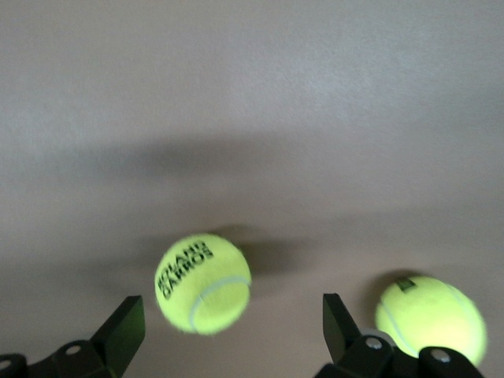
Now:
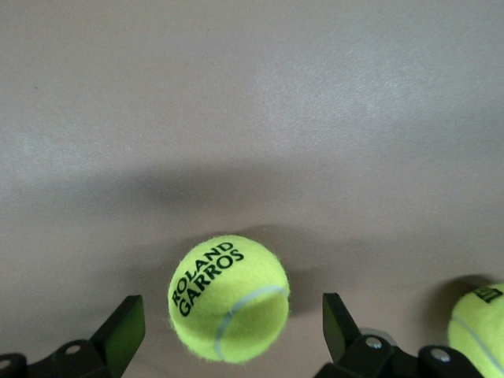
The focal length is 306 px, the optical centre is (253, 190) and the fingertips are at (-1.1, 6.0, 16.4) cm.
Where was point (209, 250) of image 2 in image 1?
[187, 246]
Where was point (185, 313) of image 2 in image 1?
[167, 296]
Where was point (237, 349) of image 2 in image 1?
[206, 325]
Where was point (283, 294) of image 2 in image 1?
[242, 282]
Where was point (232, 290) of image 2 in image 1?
[202, 281]
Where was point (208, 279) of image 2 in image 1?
[184, 272]
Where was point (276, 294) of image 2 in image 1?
[235, 283]
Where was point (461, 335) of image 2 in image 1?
[382, 316]
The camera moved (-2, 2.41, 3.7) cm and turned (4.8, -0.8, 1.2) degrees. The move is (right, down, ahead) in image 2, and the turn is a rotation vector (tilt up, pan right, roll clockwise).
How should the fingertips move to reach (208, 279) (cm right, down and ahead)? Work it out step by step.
In image 1: (184, 272)
Lens distortion: small
Corrected for the turn = (184, 272) rotated by (-4.8, 0.8, -1.2) degrees = (189, 301)
Disparity in y = 301 - 279 = 22 px
Pixels from centre = 301 - 190 = 111 px
Depth = (focal length · move down - pixels from centre · move ahead) / disparity = (306 · 2.41 - 111 · 3.7) / 22 = (737.46 - 410.7) / 22 = 326.76 / 22 = 14.9 cm
Right of the camera = (x - centre x) · depth / focal length = (208 - 253) · 14.9 / 306 = -2.2 cm
Down from the camera = (y - centre y) · depth / focal length = (279 - 190) · 14.9 / 306 = 4.3 cm
Offset = (right, down, depth) - fingertips = (-2.2, 4.3, 14.9) - (-1.1, 6.0, 16.4) = (-1.1, -1.7, -1.5) cm
Between the fingers? no
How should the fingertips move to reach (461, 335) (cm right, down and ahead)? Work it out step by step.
In image 1: (382, 316)
Lens distortion: small
Corrected for the turn = (382, 316) rotated by (-4.8, 0.8, -1.2) degrees = (395, 345)
Disparity in x = 395 - 461 = -66 px
Pixels from centre = 395 - 253 = 142 px
Depth = (focal length · move right - pixels from centre · move ahead) / disparity = (306 · (-2) - 142 · 3.7) / (-66) = (-612 - 525.4) / (-66) = -1137.4 / (-66) = 17.2 cm
Right of the camera ≈ 11.8 cm
Down from the camera ≈ 8.3 cm
Offset = (right, down, depth) - fingertips = (11.8, 8.3, 17.2) - (-1.1, 6.0, 16.4) = (12.9, 2.3, 0.8) cm
Between the fingers? no
